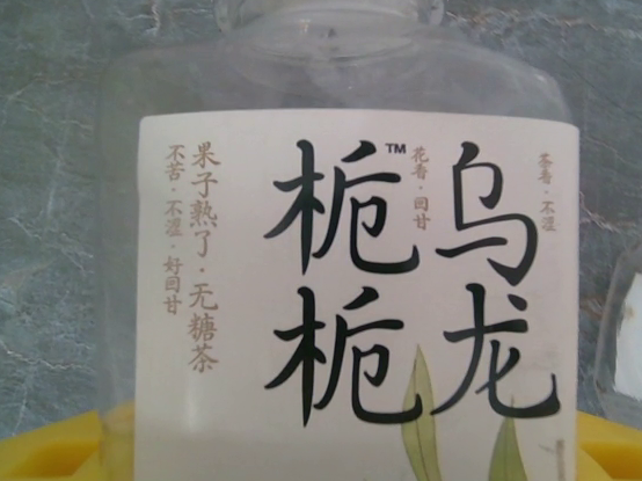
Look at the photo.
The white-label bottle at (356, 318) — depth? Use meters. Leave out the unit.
0.059
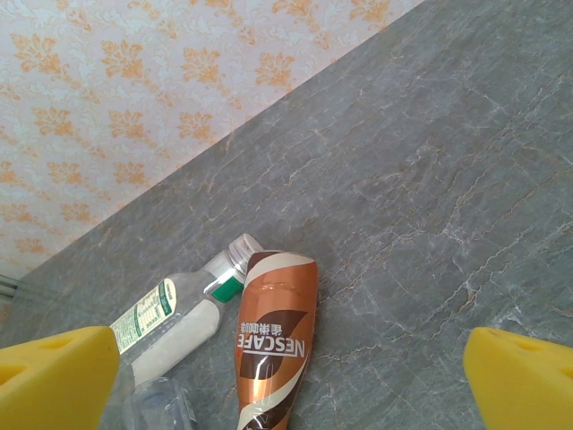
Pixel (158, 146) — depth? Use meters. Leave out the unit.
0.528
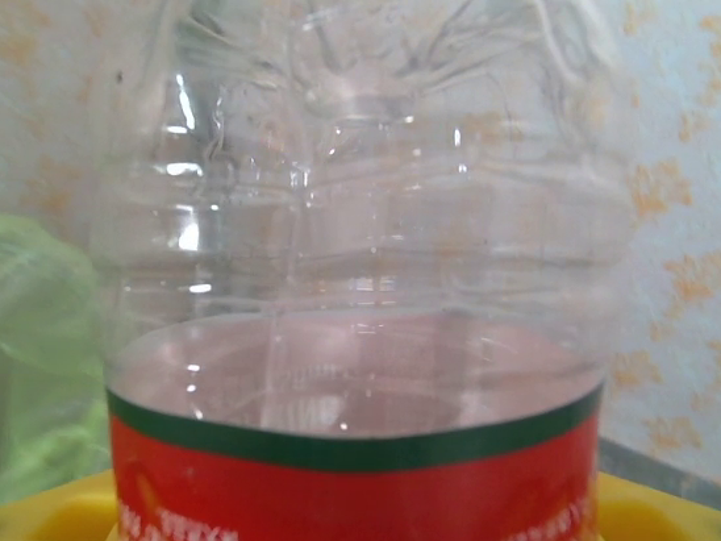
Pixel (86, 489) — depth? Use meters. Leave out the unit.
0.072
